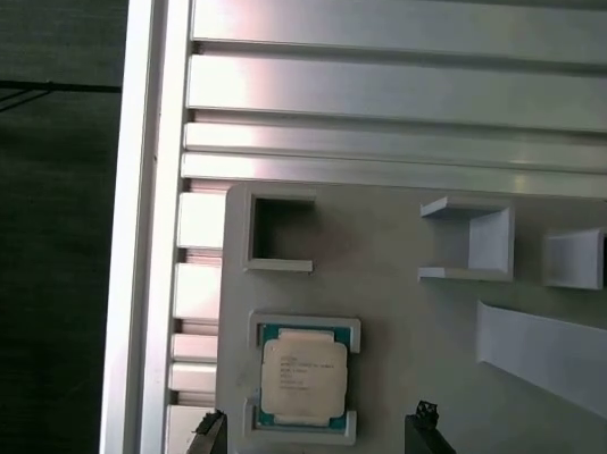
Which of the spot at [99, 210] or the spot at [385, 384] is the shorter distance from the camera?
spot at [385, 384]
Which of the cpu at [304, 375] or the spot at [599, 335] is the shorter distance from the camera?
spot at [599, 335]
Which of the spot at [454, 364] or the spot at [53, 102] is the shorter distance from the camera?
spot at [454, 364]
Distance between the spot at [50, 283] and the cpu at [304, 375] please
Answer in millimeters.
1032
